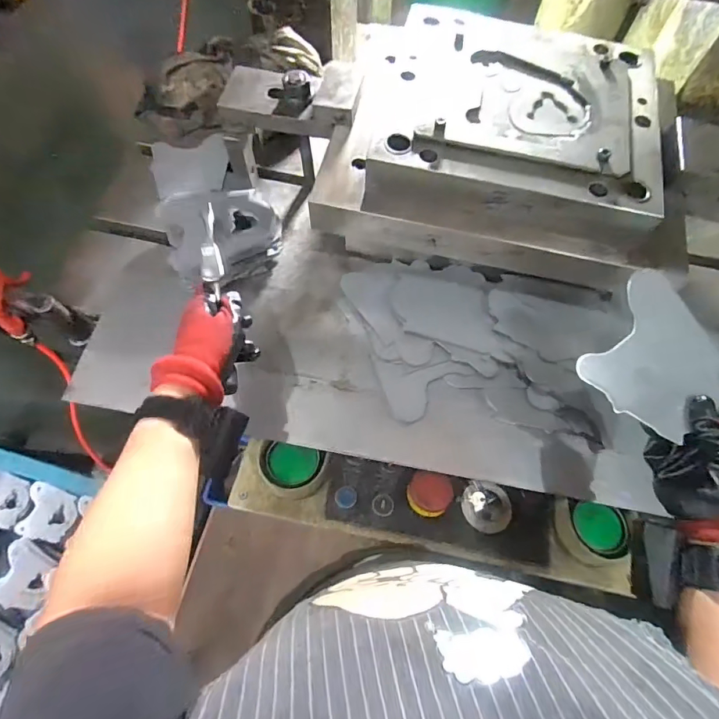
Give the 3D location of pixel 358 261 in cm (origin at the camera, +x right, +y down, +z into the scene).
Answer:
(-0.1, -14.4, 64.7)

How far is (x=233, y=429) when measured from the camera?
0.437m

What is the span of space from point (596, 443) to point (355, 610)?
1.352ft

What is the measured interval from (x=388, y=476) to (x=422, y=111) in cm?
45.6

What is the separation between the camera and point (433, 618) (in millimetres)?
256

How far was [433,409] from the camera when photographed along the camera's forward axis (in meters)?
0.566

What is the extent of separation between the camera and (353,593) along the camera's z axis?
0.965ft

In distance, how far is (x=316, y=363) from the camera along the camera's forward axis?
591 millimetres

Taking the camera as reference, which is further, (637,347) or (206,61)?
(206,61)

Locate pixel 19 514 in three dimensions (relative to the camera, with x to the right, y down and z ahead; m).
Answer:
(-0.883, 0.404, 1.160)

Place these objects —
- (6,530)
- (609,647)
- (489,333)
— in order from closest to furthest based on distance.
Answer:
(609,647) → (489,333) → (6,530)

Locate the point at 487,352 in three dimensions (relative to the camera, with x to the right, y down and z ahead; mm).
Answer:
(166, -9, 566)

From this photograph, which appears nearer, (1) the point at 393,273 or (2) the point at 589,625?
(2) the point at 589,625

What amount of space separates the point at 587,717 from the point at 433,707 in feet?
0.229

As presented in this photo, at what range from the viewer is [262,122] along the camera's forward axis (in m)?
0.587

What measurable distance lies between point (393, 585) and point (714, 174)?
1.909ft

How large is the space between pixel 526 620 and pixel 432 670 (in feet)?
0.223

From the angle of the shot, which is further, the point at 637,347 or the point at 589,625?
the point at 637,347

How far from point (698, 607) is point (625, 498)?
0.170 metres

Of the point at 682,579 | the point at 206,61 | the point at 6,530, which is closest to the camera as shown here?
the point at 682,579

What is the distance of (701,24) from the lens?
722 millimetres

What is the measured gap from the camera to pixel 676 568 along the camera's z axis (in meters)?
0.375

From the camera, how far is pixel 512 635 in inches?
9.35
